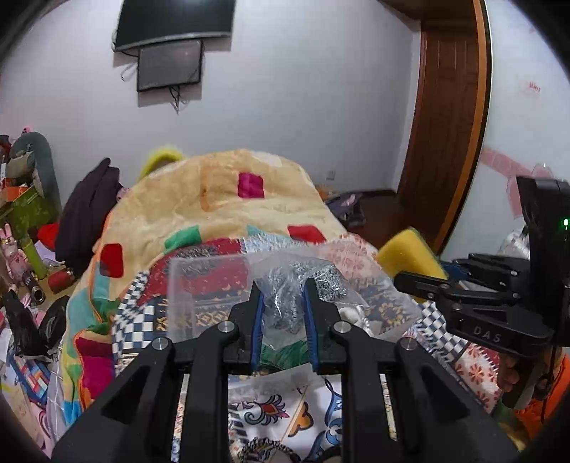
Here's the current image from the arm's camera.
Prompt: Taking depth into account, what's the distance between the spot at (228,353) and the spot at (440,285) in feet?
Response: ~0.5 ft

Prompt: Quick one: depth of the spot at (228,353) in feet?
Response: ~0.2 ft

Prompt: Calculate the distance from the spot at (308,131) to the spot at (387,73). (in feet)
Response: ~3.2 ft

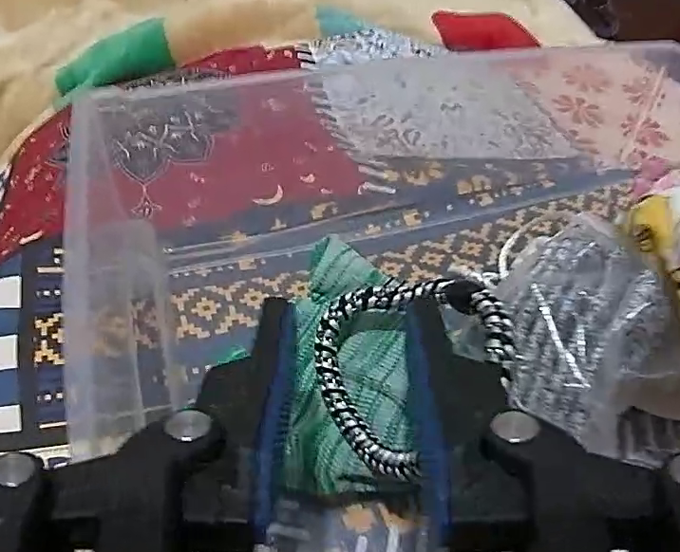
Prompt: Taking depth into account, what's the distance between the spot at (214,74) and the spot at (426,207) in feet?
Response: ~0.6 ft

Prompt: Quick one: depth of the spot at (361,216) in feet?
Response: ~0.8 ft

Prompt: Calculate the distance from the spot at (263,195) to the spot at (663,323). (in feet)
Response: ~0.5 ft

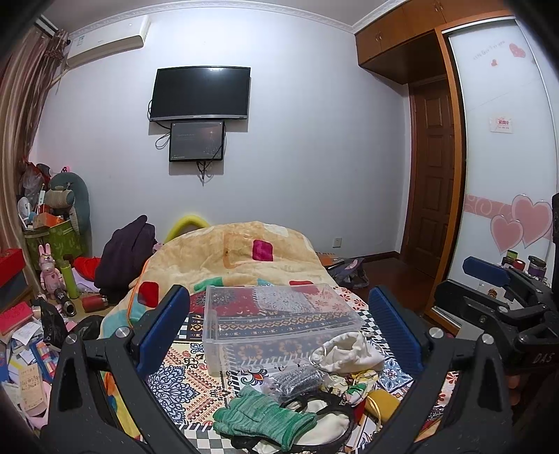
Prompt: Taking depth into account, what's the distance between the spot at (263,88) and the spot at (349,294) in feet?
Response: ~5.2 ft

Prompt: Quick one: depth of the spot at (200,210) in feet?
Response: ~5.1 ft

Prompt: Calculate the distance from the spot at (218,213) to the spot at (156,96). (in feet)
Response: ~3.4 ft

